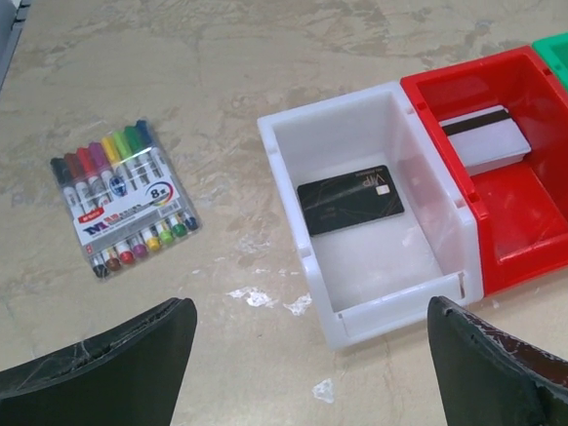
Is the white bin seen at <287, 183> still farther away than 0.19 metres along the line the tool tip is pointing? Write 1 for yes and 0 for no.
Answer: 0
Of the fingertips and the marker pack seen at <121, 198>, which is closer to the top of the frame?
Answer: the marker pack seen at <121, 198>
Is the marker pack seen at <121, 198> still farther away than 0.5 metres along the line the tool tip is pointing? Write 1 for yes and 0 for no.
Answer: 0
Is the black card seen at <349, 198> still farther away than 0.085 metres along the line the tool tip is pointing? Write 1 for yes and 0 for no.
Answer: 1
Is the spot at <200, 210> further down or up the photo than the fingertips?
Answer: up
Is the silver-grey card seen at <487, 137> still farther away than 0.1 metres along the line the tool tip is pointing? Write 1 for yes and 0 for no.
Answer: 1
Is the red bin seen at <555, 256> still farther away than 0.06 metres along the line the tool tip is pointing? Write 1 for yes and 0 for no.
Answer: 1
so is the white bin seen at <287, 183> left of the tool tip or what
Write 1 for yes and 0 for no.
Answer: 1
